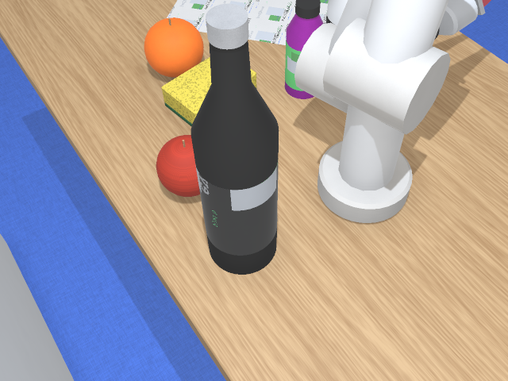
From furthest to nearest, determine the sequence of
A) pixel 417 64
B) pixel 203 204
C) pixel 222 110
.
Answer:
pixel 203 204 → pixel 417 64 → pixel 222 110

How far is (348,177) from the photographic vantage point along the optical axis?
0.64 m

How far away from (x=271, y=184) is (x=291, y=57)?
273 mm

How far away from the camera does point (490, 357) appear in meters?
0.56

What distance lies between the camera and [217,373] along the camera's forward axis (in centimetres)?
120.0

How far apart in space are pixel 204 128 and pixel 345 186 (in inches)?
9.14

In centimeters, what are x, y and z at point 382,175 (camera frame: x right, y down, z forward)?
(14.0, -1.6, 62.1)

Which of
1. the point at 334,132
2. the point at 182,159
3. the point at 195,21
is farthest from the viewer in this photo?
the point at 195,21

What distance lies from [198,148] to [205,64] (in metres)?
0.33

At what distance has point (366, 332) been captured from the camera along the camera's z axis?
1.881 feet

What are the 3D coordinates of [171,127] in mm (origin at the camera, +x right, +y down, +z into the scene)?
(-110, -83, 754)

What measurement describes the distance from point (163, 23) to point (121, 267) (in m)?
0.75

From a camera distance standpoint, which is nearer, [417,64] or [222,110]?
[222,110]

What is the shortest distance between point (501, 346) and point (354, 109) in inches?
10.79

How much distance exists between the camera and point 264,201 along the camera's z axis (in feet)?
1.73

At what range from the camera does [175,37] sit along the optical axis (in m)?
0.76

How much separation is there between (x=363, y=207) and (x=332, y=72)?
167mm

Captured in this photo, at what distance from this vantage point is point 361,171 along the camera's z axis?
0.62 meters

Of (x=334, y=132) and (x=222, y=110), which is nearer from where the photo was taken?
(x=222, y=110)

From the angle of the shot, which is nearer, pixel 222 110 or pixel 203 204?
pixel 222 110

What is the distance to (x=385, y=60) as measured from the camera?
50.4 centimetres

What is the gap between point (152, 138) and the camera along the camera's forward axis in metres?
0.74

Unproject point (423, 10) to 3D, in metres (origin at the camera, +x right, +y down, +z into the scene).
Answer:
(0.140, -0.148, 0.471)
